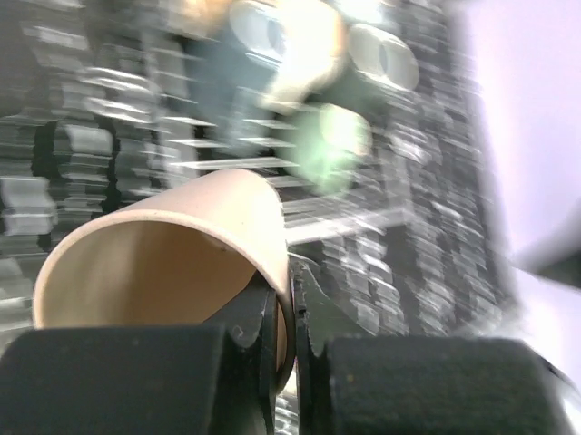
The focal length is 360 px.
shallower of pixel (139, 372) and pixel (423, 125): Pixel (139, 372).
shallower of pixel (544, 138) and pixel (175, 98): Pixel (175, 98).
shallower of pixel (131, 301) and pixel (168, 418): Pixel (168, 418).
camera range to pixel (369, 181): 22.2 inches.
